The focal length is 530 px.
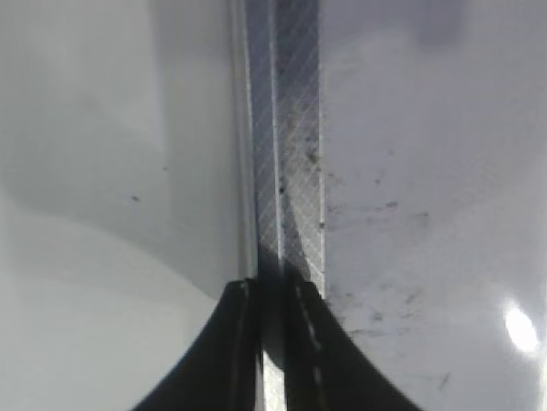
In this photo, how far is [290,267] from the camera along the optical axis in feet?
0.383

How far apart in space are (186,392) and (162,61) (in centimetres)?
6.3

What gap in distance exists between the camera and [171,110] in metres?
0.109

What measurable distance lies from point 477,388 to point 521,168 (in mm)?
60

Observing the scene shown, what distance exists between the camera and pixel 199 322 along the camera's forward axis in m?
0.128

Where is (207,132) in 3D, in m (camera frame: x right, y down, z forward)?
(-0.014, -0.016, 0.113)

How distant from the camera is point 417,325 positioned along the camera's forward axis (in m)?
0.132

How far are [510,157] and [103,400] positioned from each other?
4.36 inches

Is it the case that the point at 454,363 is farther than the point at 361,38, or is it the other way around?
the point at 454,363

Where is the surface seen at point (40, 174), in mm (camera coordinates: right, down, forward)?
(-48, -6, 108)

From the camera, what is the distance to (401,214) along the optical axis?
12.1 cm

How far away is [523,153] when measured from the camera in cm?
12.2

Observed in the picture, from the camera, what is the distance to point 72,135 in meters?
0.106

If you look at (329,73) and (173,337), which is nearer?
(329,73)

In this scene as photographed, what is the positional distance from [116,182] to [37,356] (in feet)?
0.147

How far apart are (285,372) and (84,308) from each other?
4.7 cm

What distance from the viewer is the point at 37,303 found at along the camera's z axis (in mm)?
117

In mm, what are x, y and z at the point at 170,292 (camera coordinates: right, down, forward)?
(-24, 20, 124)

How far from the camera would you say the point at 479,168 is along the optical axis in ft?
0.396

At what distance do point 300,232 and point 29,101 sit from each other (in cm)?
6.1
